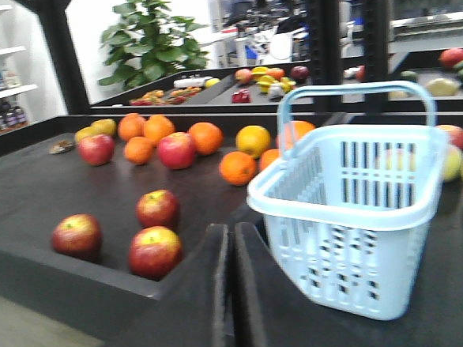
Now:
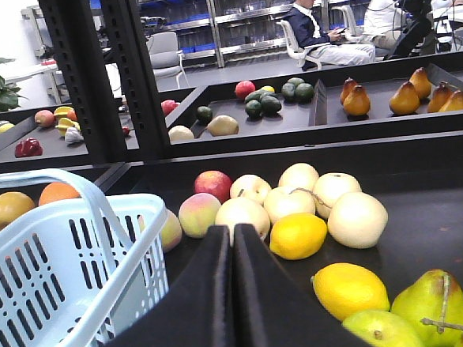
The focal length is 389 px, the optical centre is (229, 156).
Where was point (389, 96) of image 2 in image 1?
out of view
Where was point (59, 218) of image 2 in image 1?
[333, 139]
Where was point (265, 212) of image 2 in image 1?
out of view
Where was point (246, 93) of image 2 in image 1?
[455, 61]
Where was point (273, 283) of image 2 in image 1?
on the gripper
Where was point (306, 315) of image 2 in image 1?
on the gripper
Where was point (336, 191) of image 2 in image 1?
out of view
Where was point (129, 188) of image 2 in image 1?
hidden
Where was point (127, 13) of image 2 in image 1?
out of view
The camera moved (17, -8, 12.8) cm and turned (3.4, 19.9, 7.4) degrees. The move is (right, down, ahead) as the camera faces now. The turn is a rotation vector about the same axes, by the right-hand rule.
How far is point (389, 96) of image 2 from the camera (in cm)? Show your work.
In image 1: out of view, so can't triangulate
Estimated depth: about 128.0 cm
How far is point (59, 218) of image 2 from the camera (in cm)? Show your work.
In image 1: (333, 139)
Lens distortion: small
Corrected for the turn = (333, 139) rotated by (-3.4, -19.9, -7.4) degrees = (194, 158)
Parallax in x = 194 - 59 = 135 px
Pixels from centre = 194 - 229 = -35 px
Depth = (focal length * move right - pixels from centre * move ahead) / parallax = (389 * 17 - (-35) * 12.8) / 135 = (6613 - (-448)) / 135 = 7061 / 135 = 52.3 cm
